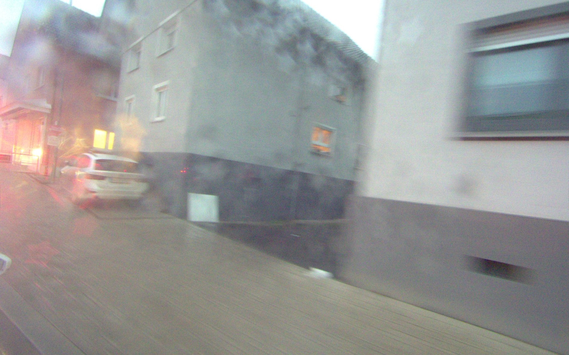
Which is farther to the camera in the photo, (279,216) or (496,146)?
(279,216)

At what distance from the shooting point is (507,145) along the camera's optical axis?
3342 millimetres

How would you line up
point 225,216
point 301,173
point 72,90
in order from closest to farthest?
1. point 225,216
2. point 301,173
3. point 72,90

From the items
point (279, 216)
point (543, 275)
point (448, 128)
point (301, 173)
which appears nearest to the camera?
point (543, 275)

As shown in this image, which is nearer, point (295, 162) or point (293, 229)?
point (293, 229)

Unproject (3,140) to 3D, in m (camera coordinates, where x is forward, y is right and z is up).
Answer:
(23.95, -23.09, 3.56)

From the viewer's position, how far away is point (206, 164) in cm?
885

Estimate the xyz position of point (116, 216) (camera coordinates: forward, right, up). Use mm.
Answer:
(7637, -4412, -790)

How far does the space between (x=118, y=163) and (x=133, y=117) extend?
14.8 ft

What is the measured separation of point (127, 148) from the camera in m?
12.2

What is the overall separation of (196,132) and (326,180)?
20.6 feet

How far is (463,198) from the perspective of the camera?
3580mm

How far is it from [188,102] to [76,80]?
505 inches

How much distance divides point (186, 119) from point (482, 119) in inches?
289

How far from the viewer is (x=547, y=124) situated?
324cm

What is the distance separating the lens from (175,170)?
28.6ft

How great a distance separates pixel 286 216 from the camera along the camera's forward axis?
11294mm

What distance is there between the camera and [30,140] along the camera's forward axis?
17759 millimetres

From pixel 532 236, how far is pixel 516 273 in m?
0.46

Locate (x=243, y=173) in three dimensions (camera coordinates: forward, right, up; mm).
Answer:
(9872, -1420, 382)

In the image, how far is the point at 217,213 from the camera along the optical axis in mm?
9020

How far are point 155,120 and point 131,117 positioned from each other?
108 inches

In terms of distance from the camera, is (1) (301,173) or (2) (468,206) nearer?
(2) (468,206)
